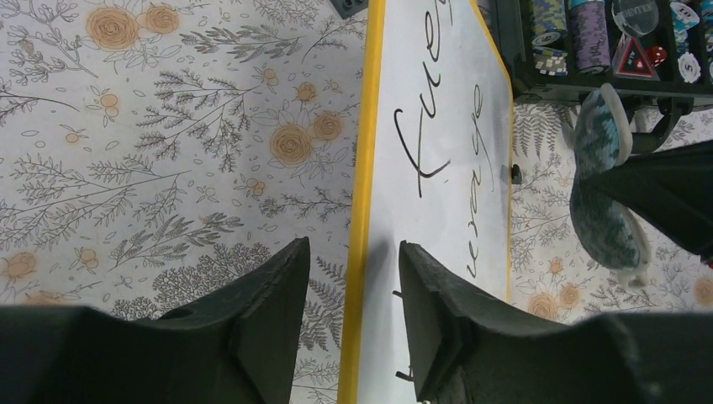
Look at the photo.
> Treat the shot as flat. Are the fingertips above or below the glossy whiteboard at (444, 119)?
below
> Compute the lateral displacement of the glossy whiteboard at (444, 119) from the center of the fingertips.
right by 54 millimetres
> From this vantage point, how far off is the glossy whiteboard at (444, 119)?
216 millimetres
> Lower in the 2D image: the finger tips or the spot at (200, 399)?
the spot at (200, 399)
